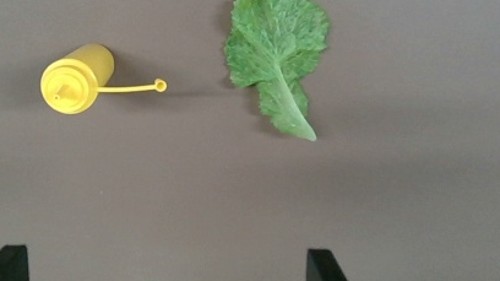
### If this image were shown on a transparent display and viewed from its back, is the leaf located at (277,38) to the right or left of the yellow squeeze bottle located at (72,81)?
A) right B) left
B

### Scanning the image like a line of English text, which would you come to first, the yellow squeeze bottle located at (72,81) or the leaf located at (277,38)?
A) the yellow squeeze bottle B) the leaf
A

